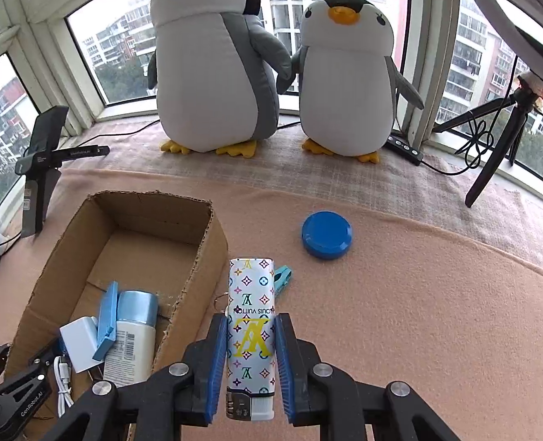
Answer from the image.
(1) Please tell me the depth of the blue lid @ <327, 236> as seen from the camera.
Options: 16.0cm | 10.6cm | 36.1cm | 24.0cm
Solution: 24.0cm
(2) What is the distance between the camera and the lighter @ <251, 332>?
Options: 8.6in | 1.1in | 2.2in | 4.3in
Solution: 4.3in
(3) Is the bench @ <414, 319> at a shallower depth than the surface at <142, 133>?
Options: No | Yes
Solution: Yes
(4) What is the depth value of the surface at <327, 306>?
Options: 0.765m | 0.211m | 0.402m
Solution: 0.211m
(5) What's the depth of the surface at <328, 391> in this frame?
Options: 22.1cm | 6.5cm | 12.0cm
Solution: 6.5cm
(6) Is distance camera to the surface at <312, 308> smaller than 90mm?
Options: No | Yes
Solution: No
